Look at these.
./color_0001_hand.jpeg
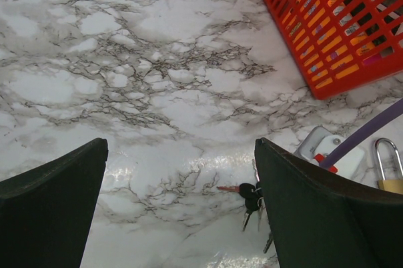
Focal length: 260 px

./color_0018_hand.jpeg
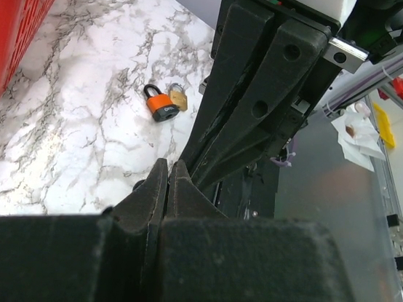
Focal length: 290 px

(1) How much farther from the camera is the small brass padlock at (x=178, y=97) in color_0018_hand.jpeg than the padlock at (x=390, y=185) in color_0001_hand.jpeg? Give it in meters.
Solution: 0.130 m
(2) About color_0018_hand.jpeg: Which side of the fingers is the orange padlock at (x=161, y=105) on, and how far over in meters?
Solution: left 0.031 m
